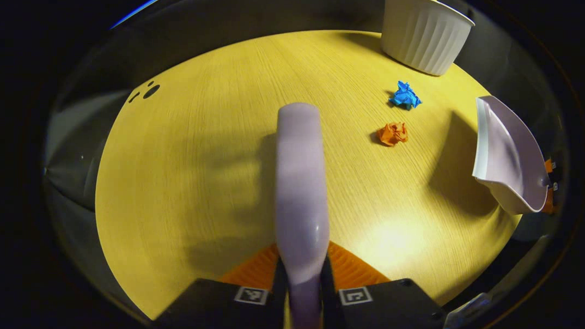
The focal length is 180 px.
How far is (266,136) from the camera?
18.8cm

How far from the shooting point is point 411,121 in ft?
0.616

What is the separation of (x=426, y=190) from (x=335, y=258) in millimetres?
135

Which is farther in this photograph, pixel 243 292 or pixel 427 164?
pixel 427 164

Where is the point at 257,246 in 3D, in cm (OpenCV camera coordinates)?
(-3.2, 8.5, 14.1)

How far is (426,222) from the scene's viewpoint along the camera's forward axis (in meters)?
0.136

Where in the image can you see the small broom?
(299, 187)

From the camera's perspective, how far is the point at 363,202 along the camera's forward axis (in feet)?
0.508

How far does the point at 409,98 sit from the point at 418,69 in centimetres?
17.2

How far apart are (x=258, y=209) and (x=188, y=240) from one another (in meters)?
0.091

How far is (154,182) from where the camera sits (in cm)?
17.5

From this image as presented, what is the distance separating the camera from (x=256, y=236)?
0.144 metres

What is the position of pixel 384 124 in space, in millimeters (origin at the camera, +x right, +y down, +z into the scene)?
(114, -57, 190)

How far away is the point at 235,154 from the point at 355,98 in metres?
0.172

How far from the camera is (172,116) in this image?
22.1 centimetres

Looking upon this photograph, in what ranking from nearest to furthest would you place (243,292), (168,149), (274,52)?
1. (243,292)
2. (168,149)
3. (274,52)

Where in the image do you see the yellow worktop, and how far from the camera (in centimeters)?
(197, 159), 18.3 centimeters

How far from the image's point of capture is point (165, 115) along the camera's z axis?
0.737 feet

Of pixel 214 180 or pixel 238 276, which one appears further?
pixel 214 180
